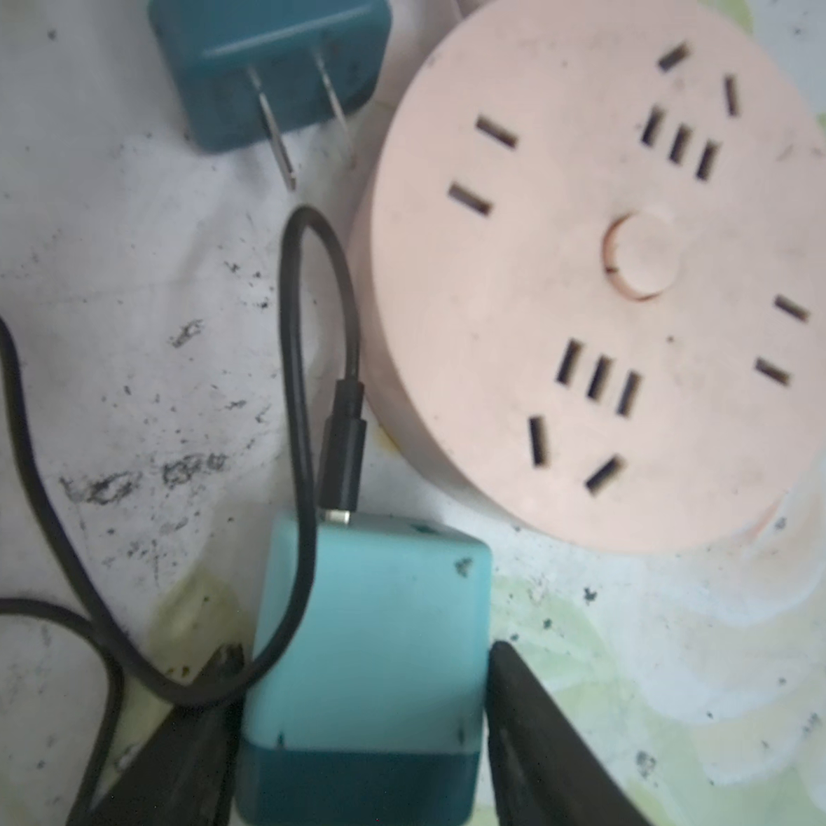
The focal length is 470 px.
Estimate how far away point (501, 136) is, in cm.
8.4
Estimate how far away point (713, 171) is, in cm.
9.0
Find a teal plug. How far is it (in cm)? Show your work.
Location: (362, 716)
Edges: (274, 667), (485, 689)
Size in the image = sqrt((485 - 274)**2 + (689 - 667)**2) = 212 px
Actual size ~ 3.5 cm
Distance = focal length * actual size / size in the image = 470 * 3.5 / 212 = 7.8 cm
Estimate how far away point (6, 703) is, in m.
0.091
